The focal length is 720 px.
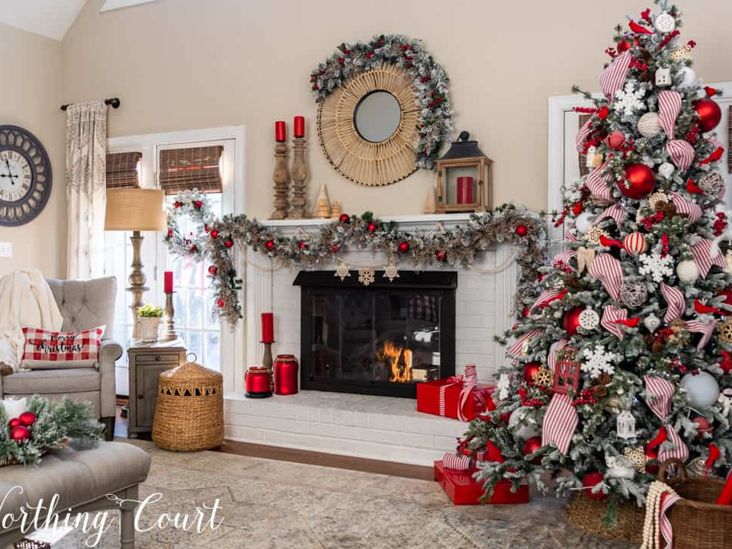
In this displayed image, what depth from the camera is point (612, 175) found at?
3.10 meters

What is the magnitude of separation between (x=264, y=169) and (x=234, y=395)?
1558 millimetres

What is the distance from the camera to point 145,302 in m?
5.48

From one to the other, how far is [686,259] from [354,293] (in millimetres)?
2218

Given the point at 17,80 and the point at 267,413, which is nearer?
the point at 267,413

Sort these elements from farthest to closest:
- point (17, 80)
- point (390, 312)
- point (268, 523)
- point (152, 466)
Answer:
point (17, 80) > point (390, 312) > point (152, 466) > point (268, 523)

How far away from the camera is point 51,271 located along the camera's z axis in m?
5.72

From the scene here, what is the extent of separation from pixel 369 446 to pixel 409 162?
176cm

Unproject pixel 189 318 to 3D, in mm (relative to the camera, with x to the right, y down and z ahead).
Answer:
(-1310, 325, 5348)

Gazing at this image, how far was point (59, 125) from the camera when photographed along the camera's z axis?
5.79 m

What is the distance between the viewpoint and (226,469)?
12.6 ft

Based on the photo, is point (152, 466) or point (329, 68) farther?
point (329, 68)

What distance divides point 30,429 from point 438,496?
6.11 ft

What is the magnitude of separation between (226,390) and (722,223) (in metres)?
3.33

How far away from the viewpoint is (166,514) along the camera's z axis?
10.3 feet

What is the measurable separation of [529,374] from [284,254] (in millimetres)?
2064

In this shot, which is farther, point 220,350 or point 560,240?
point 220,350

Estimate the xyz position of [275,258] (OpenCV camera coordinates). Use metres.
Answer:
(-0.61, -0.11, 4.83)

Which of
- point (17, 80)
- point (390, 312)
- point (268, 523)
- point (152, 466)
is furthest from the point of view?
point (17, 80)

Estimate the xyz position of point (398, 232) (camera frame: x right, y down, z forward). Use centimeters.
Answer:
(20, -26, 444)

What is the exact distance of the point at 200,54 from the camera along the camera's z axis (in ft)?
17.2

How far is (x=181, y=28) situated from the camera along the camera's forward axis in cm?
529

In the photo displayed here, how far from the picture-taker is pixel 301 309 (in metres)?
4.80
